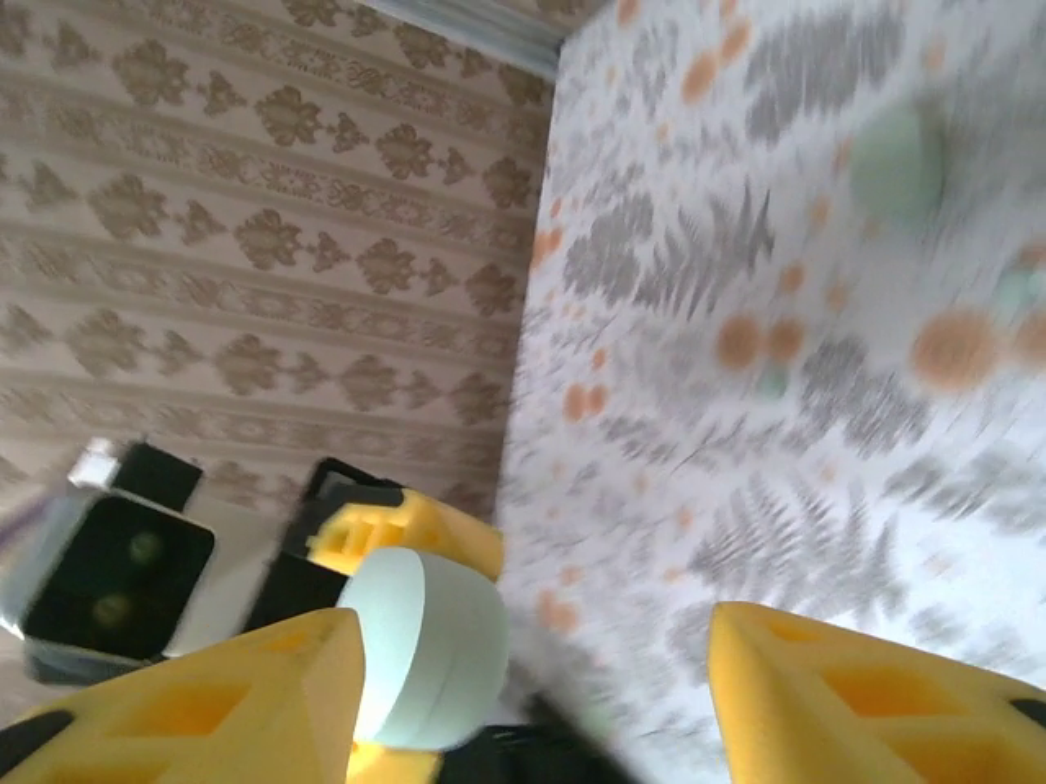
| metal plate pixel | no metal plate visible |
